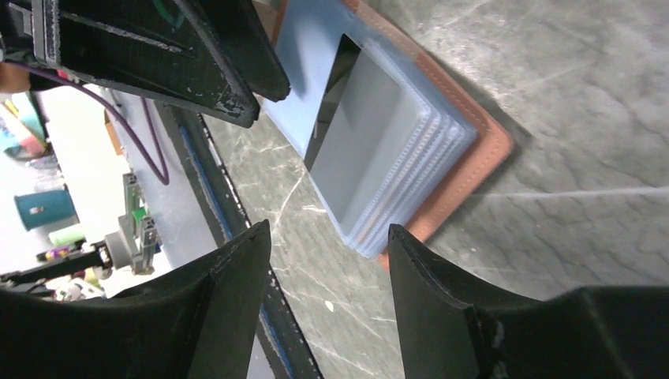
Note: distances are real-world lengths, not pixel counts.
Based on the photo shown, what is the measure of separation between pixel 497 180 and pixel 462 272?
0.212 feet

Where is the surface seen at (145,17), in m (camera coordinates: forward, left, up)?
(0.140, 0.081, 0.070)

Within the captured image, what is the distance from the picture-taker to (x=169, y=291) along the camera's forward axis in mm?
75

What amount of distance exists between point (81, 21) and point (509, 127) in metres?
0.171

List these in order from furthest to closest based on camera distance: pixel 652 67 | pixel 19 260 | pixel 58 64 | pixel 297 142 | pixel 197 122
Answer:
pixel 19 260
pixel 197 122
pixel 297 142
pixel 58 64
pixel 652 67

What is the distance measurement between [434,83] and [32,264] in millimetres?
3008

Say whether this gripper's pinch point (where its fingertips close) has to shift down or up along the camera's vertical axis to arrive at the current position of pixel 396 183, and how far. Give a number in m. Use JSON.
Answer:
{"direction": "up", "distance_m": 0.021}

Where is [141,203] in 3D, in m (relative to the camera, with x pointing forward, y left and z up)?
(0.891, 0.522, -0.040)

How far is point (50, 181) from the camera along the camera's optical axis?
97.53 inches

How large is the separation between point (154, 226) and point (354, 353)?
69.5cm

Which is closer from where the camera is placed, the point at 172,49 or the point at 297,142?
the point at 172,49

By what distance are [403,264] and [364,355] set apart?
179 mm

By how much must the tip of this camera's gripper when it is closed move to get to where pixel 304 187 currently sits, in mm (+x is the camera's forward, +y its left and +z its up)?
(106, 21, 19)

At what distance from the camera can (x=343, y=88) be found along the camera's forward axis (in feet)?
0.578

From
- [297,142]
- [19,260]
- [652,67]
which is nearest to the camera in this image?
[652,67]

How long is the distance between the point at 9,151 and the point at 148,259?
2398mm

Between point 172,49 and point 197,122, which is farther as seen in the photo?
point 197,122

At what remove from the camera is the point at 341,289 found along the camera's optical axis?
25.3 cm

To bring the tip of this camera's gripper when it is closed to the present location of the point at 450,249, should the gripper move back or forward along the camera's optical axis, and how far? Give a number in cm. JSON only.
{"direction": "forward", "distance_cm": 1.9}

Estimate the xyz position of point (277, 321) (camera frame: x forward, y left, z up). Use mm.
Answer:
(366, 68, -143)

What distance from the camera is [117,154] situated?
2.556 metres

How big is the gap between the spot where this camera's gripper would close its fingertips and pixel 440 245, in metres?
0.061

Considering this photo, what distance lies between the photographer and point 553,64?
11.5cm

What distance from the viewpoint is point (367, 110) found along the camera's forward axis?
0.163 m

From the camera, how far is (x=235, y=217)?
38.0cm

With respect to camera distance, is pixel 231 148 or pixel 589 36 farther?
pixel 231 148

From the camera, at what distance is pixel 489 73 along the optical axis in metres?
0.132
